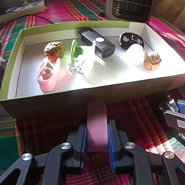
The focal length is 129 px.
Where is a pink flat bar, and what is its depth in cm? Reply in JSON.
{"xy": [97, 125], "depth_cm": 10.5}
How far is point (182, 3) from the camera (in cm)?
49.5
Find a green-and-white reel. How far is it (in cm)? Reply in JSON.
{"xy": [82, 57], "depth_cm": 15.3}
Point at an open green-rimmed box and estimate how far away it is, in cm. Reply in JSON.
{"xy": [55, 100], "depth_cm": 11.0}
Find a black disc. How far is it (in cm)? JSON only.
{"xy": [131, 41], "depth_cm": 20.5}
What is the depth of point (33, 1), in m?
0.41
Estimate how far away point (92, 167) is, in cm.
10.3
